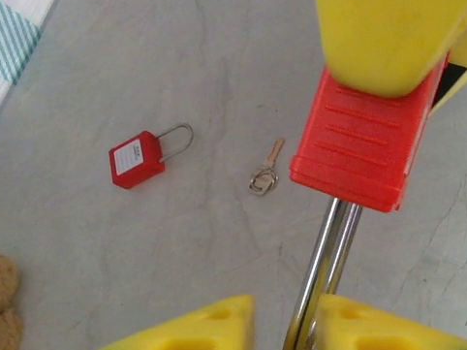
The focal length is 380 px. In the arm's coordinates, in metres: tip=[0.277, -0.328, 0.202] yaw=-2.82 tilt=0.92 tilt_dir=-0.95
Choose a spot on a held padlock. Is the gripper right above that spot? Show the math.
Held padlock: at (358, 146)
Spot straight below the gripper: (382, 327)
Error right in the image ≈ 0.027 m (as if seen from straight overhead; perspective puts the point's pixel left of the landing spot)
Error up in the image ≈ 0.027 m
Image right, in the arm's axes = (cos(yaw), sin(yaw)) = (cos(-2.82), sin(-2.82)) = (-0.949, -0.316)
Image up, in the arm's axes = (-sin(yaw), cos(yaw)) = (0.316, -0.949)
Move = error right × image right + error up × image up = 0.027 × (-0.949, -0.316) + 0.027 × (0.316, -0.949) = (-0.017, -0.034) m
Target = tip + move = (0.277, -0.328) + (-0.017, -0.034) = (0.260, -0.362) m
Distance to move = √((-0.017)² + (-0.034)²) = 0.038 m
Lined up (within 0.02 m)? 0.038 ≥ 0.02, so no
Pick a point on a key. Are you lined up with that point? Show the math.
Key: at (265, 171)
Spot straight below the gripper: (382, 327)
Error right in the image ≈ -0.081 m
Error up in the image ≈ 0.122 m
Image right, in the arm's axes = (cos(yaw), sin(yaw)) = (cos(-2.82), sin(-2.82)) = (-0.949, -0.316)
Image up, in the arm's axes = (-sin(yaw), cos(yaw)) = (0.316, -0.949)
Move = error right × image right + error up × image up = -0.081 × (-0.949, -0.316) + 0.122 × (0.316, -0.949) = (0.115, -0.090) m
Target = tip + move = (0.277, -0.328) + (0.115, -0.090) = (0.392, -0.418) m
Distance to move = √(0.115² + (-0.090)²) = 0.146 m
Lined up (within 0.02 m)? 0.146 ≥ 0.02, so no
